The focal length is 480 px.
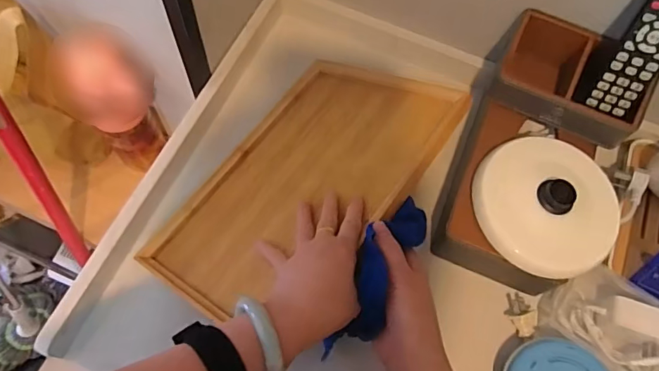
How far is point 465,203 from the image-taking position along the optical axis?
50.0 centimetres

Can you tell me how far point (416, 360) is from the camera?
380 millimetres

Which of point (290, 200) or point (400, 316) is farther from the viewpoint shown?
point (290, 200)

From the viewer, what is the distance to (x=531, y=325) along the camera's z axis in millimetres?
510

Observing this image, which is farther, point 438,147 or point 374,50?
point 374,50

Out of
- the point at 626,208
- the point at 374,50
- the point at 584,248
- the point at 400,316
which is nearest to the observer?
the point at 400,316

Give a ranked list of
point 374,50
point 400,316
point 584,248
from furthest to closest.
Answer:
point 374,50 → point 584,248 → point 400,316

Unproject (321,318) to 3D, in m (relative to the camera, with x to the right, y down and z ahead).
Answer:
(-0.006, 0.098, 0.352)

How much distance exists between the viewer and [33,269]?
1.385 metres

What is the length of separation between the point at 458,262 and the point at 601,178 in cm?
17.4

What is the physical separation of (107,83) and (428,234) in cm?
42.2

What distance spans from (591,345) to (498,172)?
0.199 m

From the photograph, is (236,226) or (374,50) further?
(374,50)

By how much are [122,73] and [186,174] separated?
0.465 feet

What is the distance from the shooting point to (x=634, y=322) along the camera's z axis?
1.595 ft

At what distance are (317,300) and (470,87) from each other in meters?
0.393

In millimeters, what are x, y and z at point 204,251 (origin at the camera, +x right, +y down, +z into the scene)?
(-130, 69, 498)

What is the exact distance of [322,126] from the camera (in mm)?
560

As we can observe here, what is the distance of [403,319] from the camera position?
38.9 cm

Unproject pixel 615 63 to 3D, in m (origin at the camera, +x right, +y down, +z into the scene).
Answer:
(0.289, -0.122, 0.481)

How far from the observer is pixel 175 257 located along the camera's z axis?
503mm

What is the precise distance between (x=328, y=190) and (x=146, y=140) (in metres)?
0.331

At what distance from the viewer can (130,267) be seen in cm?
53.6
